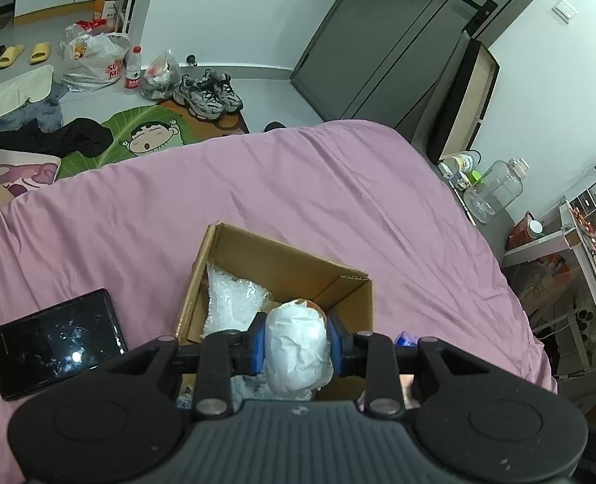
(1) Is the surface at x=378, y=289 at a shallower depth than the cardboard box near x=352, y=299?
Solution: No
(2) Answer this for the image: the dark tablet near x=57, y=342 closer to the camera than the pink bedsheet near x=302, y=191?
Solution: Yes
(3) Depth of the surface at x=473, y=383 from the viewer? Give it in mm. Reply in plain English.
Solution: I'd say 61 mm.
